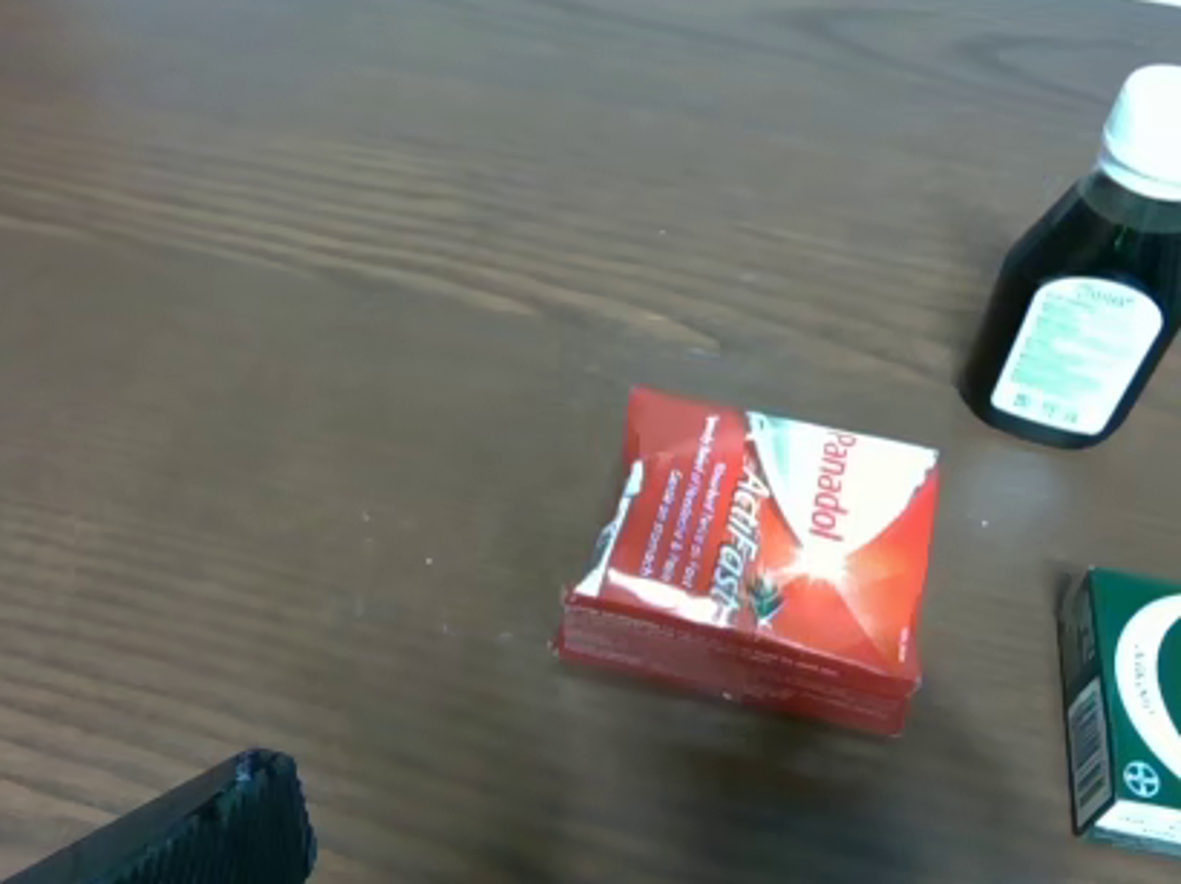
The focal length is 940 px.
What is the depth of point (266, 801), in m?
0.087
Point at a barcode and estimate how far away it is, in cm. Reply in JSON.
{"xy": [1087, 750], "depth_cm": 22.0}
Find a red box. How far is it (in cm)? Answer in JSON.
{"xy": [750, 594], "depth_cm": 21.7}
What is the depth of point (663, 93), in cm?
41.7
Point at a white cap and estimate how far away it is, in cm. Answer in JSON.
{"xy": [1176, 116], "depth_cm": 22.6}
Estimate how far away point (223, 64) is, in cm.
40.2
